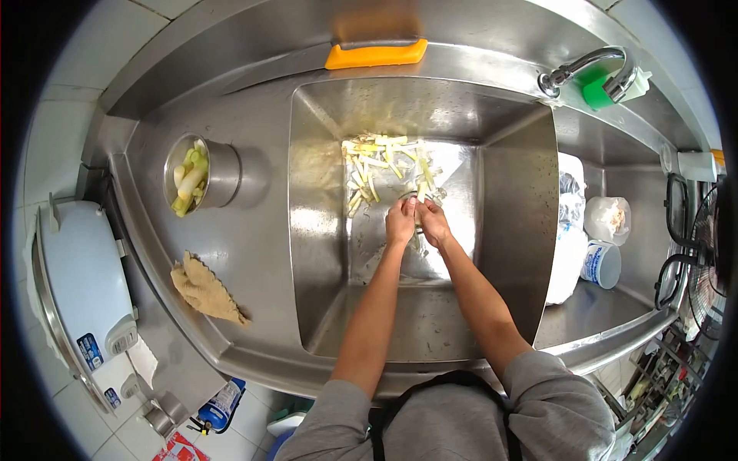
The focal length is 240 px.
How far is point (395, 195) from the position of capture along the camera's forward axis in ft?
2.184

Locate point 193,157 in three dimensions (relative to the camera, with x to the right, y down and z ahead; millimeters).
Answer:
(-210, -92, 206)

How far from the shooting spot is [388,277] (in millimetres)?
391

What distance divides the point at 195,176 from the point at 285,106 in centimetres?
16.3

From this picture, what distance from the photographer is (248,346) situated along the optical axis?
373mm

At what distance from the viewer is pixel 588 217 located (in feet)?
1.806

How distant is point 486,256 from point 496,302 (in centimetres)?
30.6

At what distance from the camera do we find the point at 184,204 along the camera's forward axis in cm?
23.2

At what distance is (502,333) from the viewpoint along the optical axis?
0.964ft

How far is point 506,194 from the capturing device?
483 millimetres

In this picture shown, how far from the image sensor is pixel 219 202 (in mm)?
312

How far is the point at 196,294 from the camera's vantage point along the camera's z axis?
0.338 metres

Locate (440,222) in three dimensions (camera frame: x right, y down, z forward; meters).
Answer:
(0.135, -0.028, 0.458)

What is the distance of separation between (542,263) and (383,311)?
0.287m

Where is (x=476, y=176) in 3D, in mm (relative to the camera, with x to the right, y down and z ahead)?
(297, -172, 617)
